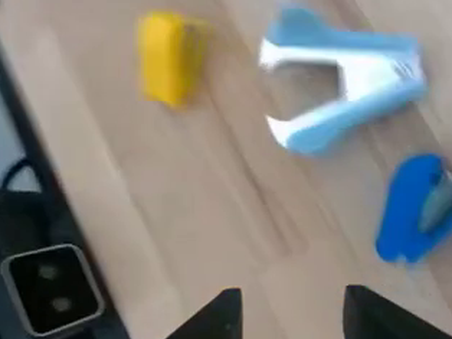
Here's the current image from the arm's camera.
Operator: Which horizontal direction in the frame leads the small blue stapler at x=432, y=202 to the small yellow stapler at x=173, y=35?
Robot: Left.
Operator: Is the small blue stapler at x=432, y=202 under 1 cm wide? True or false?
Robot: False.
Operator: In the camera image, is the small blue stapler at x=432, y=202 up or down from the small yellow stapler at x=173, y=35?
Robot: Down.
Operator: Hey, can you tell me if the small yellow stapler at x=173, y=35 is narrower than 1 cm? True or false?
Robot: False.
